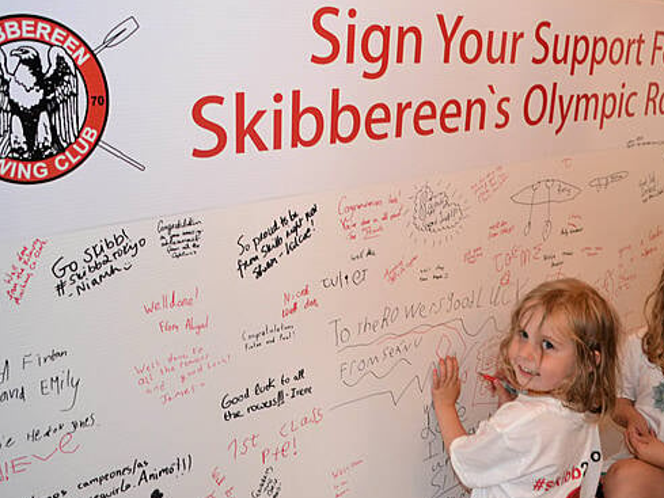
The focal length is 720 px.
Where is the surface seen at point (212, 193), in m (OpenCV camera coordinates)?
(-0.20, -0.10, 1.24)

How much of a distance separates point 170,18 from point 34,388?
2.00ft

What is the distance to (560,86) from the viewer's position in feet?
5.86

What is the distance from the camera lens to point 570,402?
1505mm

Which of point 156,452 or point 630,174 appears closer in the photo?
point 156,452

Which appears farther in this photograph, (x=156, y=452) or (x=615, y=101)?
(x=615, y=101)

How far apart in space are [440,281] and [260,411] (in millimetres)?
525

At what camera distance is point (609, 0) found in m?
1.85

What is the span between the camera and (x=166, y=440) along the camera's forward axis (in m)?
1.29

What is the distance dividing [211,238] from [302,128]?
0.27m

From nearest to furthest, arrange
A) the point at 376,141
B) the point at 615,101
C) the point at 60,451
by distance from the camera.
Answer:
the point at 60,451 → the point at 376,141 → the point at 615,101

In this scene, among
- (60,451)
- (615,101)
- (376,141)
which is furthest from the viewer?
(615,101)

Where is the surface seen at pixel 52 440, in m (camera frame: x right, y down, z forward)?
(-0.44, 0.30, 1.16)

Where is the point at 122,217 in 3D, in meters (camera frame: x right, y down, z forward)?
(-0.33, -0.05, 1.15)

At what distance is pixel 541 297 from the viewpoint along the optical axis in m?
1.59

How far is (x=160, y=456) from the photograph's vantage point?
130 centimetres

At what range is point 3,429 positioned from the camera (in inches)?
43.9

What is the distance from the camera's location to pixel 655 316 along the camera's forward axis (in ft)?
6.33

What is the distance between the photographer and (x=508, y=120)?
5.53 ft

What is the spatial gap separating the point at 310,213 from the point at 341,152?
0.44ft

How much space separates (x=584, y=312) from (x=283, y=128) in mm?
769

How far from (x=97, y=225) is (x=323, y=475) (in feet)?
2.49

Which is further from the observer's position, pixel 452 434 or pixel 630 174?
pixel 630 174
